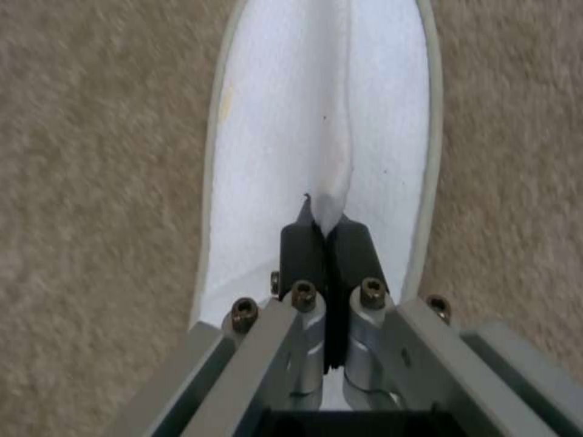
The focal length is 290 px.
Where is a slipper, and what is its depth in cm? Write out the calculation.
Position in the image: (327, 104)
Endpoints: (206, 153), (437, 174)
Size in pixels = sqrt((437 - 206)^2 + (174 - 153)^2) = 232 px
Real size: about 12.1 cm
Depth = focal length * real size / size in pixels = 290 * 12.1 / 232 = 15.1 cm
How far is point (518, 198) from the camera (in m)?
0.143
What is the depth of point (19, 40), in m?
0.172
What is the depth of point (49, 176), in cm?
16.1
